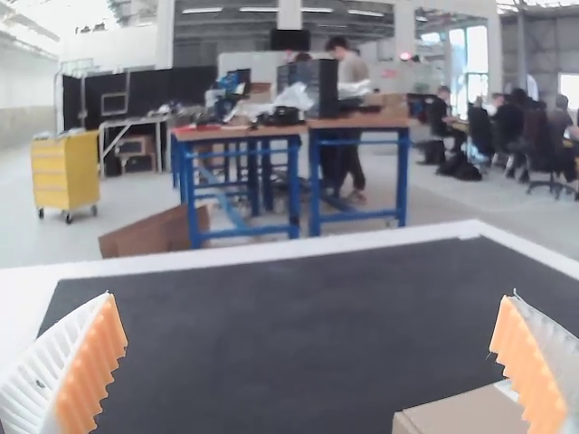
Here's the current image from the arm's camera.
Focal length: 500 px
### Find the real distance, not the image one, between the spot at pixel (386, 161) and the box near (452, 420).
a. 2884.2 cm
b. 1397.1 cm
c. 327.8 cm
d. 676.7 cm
d

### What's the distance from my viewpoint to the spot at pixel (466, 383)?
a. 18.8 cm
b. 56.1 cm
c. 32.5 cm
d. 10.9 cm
b

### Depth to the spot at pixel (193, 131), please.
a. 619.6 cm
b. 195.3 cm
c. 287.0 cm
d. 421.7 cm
c

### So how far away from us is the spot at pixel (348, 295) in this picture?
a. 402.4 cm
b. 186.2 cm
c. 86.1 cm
c

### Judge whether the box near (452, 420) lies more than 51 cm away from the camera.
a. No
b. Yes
a

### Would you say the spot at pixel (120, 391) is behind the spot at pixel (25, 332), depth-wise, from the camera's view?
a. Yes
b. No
b

